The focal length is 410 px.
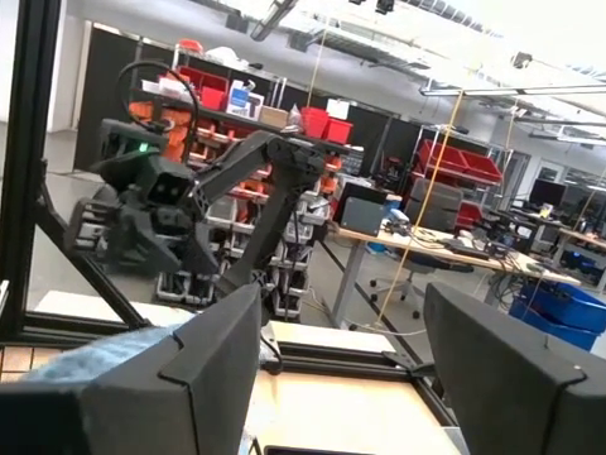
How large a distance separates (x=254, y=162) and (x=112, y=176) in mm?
219

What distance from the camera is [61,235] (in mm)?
587

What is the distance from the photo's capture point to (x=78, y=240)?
399mm

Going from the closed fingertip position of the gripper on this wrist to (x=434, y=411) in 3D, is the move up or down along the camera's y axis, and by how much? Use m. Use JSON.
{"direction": "down", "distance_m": 0.311}

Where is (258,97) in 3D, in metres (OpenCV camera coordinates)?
(-0.242, -0.698, 2.199)

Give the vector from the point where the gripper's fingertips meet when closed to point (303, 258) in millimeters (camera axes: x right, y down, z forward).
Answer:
(-7, 157, 2223)

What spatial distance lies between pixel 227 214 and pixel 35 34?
5.585 ft

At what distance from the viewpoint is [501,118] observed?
5061 millimetres

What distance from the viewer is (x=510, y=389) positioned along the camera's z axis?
0.069m

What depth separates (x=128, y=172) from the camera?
47.0 centimetres

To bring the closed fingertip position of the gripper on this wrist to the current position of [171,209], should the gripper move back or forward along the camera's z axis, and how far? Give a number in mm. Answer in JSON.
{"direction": "forward", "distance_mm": 358}

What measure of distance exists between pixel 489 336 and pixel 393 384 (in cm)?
77.6

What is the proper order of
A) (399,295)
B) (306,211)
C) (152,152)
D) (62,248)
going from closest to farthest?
(152,152), (62,248), (306,211), (399,295)

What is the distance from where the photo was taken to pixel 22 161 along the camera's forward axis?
1.778 ft

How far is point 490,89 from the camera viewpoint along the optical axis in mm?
4871

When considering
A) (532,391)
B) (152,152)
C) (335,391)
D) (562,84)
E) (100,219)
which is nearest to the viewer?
(532,391)

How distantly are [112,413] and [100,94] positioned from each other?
442.2 centimetres

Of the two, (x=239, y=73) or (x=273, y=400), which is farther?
(x=239, y=73)

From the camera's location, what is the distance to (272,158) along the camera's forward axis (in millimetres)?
653

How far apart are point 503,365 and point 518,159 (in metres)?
5.526

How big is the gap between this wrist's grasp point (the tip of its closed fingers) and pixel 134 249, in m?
0.340

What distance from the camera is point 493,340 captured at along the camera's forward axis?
0.074 metres

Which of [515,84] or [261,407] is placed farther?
[515,84]

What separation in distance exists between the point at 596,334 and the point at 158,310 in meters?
2.977

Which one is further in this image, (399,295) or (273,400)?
(399,295)

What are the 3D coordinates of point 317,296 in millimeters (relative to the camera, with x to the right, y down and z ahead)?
(106, 504, 2996)

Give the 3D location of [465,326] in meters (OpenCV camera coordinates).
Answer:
(0.033, 0.020, 0.084)
